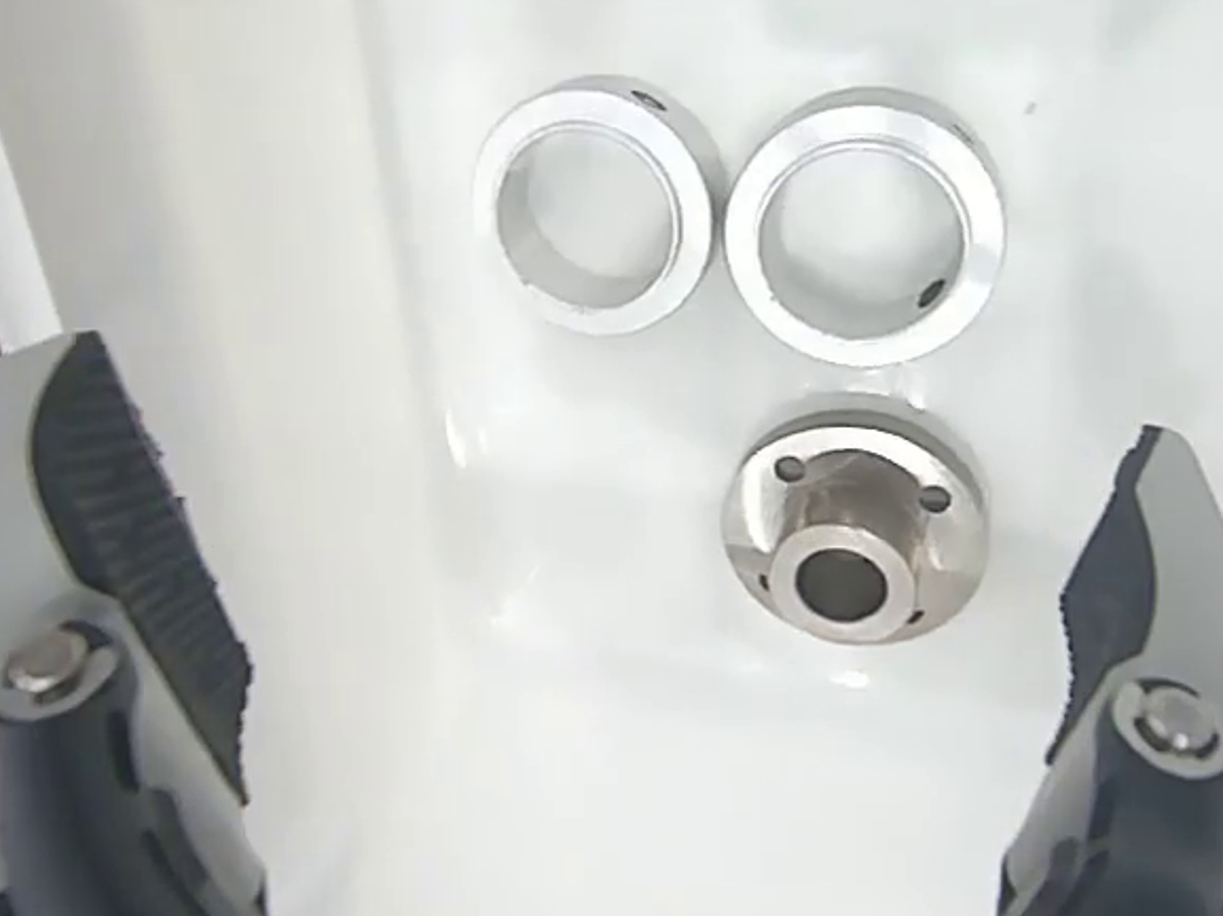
The flanged metal hub @ (860, 542) has a depth from the camera of 197 millimetres.
The real-world width of the flanged metal hub @ (860, 542) is close to 57 millimetres.
